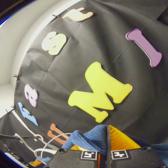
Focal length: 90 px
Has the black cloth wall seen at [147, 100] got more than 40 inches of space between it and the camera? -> nope
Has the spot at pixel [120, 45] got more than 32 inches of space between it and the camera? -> nope
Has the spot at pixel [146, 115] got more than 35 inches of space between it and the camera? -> nope
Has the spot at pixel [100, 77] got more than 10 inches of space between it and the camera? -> yep
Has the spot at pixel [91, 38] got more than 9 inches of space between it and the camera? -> yep
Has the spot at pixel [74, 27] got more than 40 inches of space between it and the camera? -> nope
